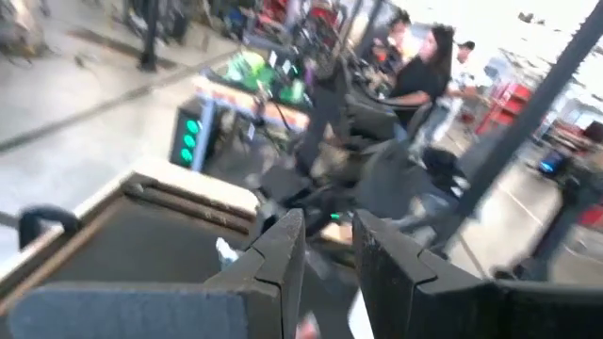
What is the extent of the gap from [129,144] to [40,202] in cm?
86.3

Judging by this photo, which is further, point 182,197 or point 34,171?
point 34,171

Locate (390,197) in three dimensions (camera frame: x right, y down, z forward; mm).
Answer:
(89, 26, 313)

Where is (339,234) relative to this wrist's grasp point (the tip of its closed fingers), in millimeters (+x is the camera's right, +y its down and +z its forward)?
(85, 147, 695)

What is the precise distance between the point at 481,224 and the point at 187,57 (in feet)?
16.039

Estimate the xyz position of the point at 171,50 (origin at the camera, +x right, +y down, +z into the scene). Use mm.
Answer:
(-2200, -2020, 5031)

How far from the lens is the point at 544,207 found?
14.079ft

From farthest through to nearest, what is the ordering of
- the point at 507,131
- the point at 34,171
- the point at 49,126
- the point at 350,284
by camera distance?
the point at 49,126 → the point at 34,171 → the point at 350,284 → the point at 507,131

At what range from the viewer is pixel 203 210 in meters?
0.725

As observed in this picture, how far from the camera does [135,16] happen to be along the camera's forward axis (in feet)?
15.723

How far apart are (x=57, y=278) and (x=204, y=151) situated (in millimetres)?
1365

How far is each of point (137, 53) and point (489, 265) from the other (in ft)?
16.448

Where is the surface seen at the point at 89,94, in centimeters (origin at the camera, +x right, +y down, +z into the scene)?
(-203.7, -73.8, 287.9)

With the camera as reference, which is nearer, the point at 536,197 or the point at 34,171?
the point at 34,171

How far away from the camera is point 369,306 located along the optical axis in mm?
87

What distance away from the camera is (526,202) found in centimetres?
423.4

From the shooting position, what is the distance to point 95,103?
2.782 metres

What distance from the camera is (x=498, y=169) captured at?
1.969 ft

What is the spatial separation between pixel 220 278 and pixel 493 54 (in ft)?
17.311

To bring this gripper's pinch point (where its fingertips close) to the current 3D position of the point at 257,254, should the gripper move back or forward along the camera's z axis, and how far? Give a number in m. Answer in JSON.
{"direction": "back", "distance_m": 0.040}

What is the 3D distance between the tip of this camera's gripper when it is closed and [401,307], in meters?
0.046

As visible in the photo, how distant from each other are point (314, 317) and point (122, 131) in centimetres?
257.0

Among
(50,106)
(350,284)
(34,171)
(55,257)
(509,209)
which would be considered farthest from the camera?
(509,209)

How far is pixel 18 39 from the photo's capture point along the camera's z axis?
124.67 inches

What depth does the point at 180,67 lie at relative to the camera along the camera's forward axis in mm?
4504

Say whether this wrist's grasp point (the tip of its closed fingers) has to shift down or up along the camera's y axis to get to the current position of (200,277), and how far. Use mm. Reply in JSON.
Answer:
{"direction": "down", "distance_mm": 181}
